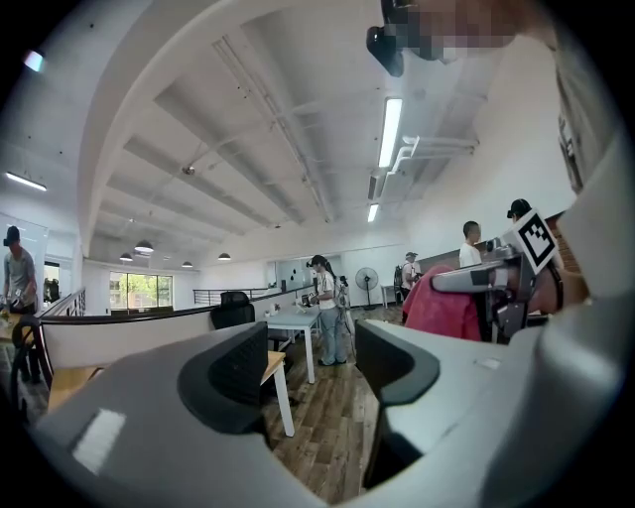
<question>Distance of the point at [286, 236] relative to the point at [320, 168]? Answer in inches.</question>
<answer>About 137.5 inches</answer>
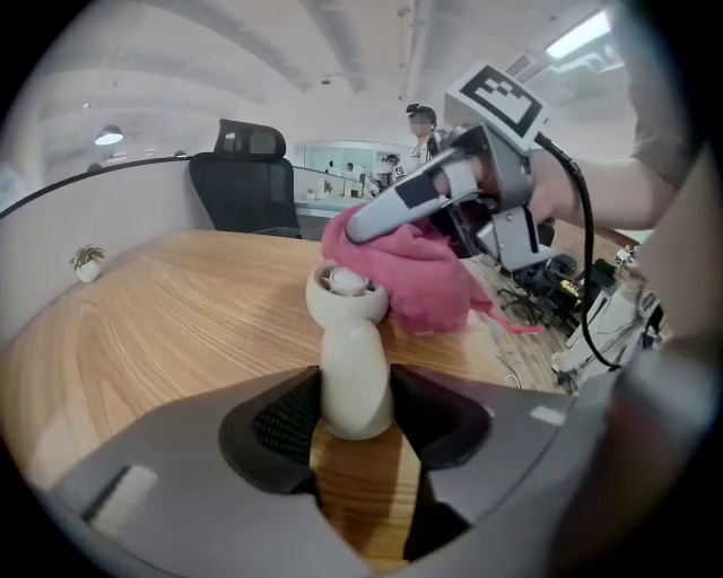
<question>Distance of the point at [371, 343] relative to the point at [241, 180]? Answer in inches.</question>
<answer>About 32.1 inches</answer>
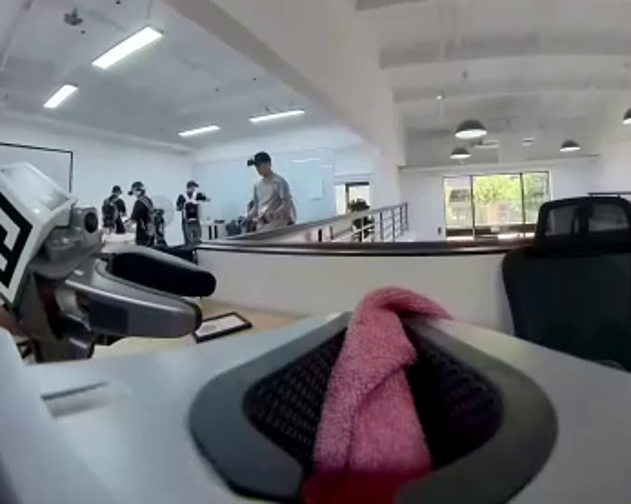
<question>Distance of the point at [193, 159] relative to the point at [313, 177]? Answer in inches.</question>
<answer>About 134.1 inches</answer>
